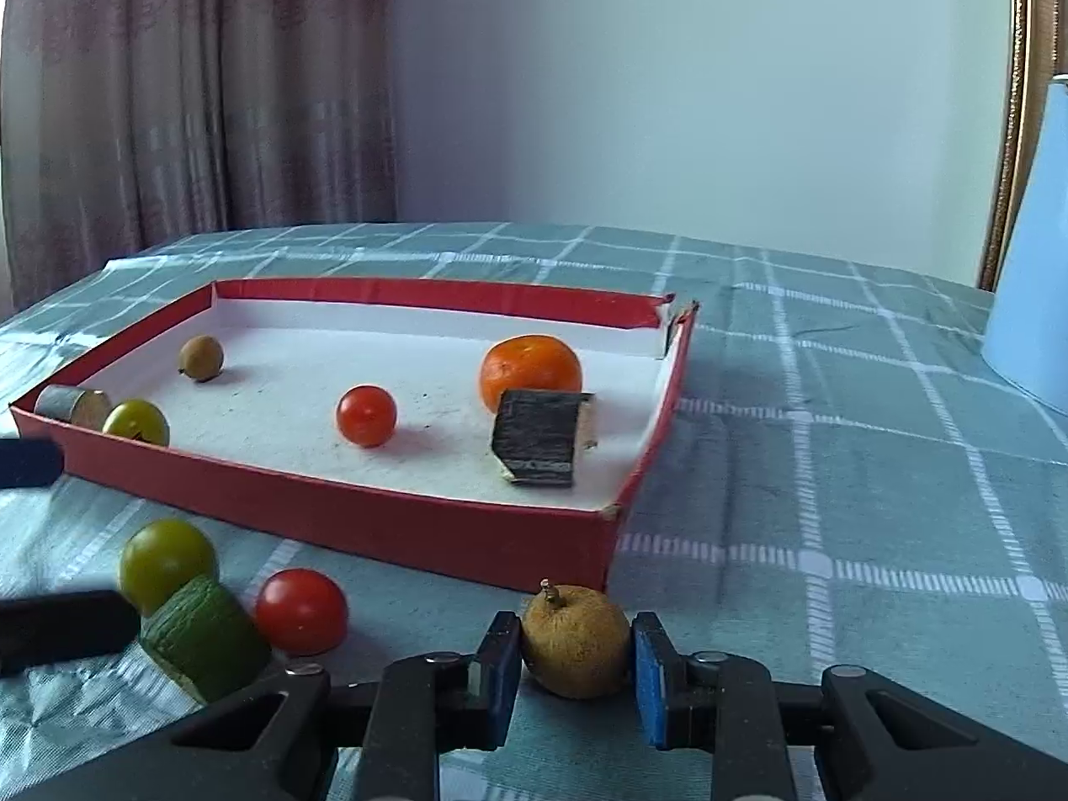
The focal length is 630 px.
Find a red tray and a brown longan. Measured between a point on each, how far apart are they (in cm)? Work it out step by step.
Red tray: at (448, 527), depth ≈ 18.1 cm
Brown longan: at (576, 651), depth ≈ 13.0 cm
Difference across the image ≈ 4.3 cm
Depth difference = 18.1 − 13.0 = 5.1 cm
Total distance = √(difference across the image² + depth difference²) = √(4.3² + 5.1²) = 6.7 cm
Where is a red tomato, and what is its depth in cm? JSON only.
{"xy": [300, 609], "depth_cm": 16.0}
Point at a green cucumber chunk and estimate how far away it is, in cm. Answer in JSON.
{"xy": [204, 647], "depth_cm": 14.0}
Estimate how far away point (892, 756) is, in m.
0.062
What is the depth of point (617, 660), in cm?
13.3
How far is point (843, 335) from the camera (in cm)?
39.0
